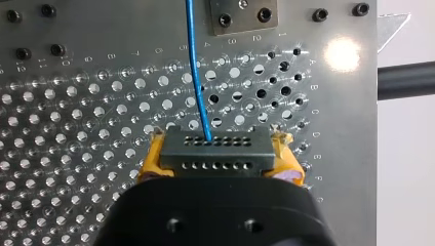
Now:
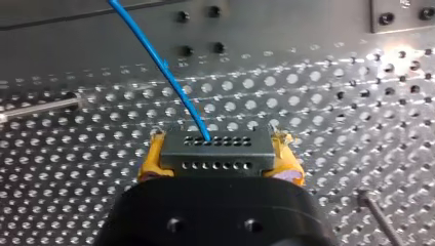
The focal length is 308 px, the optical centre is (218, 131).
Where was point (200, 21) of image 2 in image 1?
[35, 20]
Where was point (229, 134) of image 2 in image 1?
on the gripper
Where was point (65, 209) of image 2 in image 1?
out of view
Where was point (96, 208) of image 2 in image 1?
out of view
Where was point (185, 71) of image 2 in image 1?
[24, 75]
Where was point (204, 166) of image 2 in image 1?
moved
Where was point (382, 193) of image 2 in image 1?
hidden
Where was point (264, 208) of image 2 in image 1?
on the gripper
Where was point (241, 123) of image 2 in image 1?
[93, 131]
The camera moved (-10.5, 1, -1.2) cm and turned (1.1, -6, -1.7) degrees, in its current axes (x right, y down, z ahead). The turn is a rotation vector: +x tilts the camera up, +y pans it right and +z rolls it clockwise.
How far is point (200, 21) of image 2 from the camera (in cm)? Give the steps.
In image 1: (35, 20)
Lens distortion: small
Without the rotation = (35, 20) rotated by (-1.1, 6, 1.7) degrees = (80, 28)
Shift in x = 80 - 200 = -120 px
Pixels from centre = 80 - 218 = -138 px
Depth = (focal length * move right - pixels from centre * move ahead) / shift = (308 * (-10.5) - (-138) * (-1.2)) / (-120) = (-3234 - 165.6) / (-120) = -3399.6 / (-120) = 28.3 cm
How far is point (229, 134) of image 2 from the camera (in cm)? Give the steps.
In image 1: it moves with the camera, so can't triangulate
Estimated depth: about 12.3 cm
